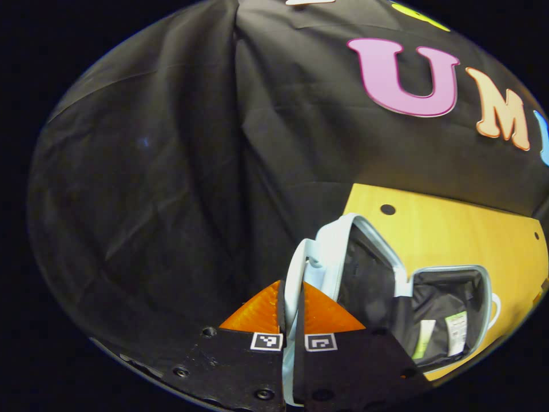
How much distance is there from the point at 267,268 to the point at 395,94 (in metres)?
0.939

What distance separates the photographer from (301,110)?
0.545 meters

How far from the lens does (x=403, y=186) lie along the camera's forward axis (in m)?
0.547

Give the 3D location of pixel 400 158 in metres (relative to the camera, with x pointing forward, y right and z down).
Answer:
(0.480, 0.408, -0.183)

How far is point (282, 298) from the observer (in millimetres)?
105

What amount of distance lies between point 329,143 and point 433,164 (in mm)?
376

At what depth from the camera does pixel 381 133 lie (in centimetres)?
46.3

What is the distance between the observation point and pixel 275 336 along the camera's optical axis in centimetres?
6.0

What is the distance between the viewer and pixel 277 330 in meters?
0.069

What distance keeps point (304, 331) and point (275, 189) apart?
0.718 m

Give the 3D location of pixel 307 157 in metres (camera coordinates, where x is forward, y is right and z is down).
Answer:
(0.672, 0.125, -0.212)

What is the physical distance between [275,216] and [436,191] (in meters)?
0.687

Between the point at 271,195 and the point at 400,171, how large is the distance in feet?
1.736

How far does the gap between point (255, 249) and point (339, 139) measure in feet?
1.996

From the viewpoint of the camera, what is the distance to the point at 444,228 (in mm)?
394

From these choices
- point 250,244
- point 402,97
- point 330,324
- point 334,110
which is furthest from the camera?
point 250,244

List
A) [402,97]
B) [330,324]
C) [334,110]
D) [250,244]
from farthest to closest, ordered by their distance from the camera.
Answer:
[250,244] → [334,110] → [402,97] → [330,324]

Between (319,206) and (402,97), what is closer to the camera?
(402,97)

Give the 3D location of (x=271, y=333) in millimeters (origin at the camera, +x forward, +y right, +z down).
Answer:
(66, -3, 67)

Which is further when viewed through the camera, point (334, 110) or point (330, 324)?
point (334, 110)

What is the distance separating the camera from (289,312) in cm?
9.6

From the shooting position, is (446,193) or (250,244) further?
(250,244)

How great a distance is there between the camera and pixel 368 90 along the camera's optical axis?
1.249 ft
